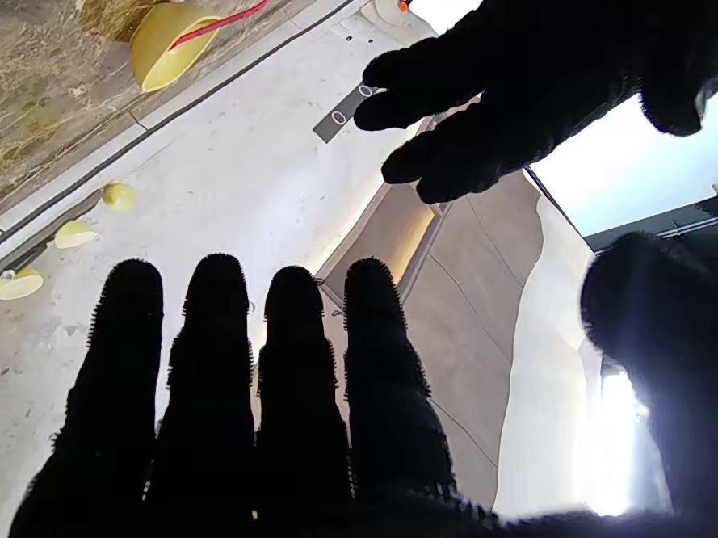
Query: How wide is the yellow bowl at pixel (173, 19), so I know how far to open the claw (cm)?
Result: 8.2 cm
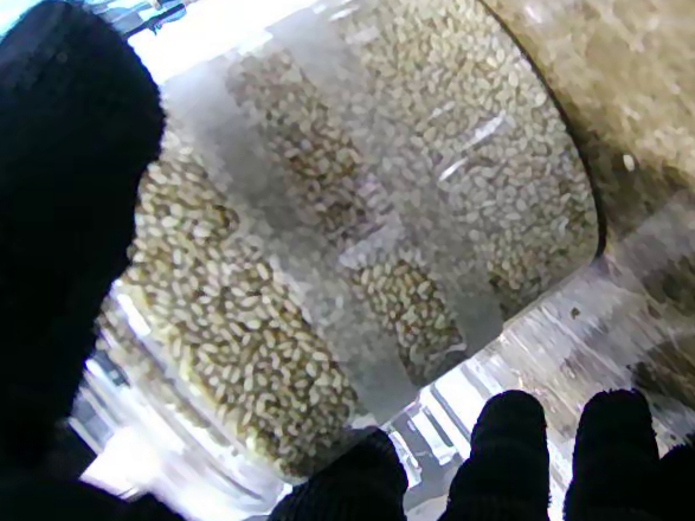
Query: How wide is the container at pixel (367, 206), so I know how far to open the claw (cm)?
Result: 8.2 cm
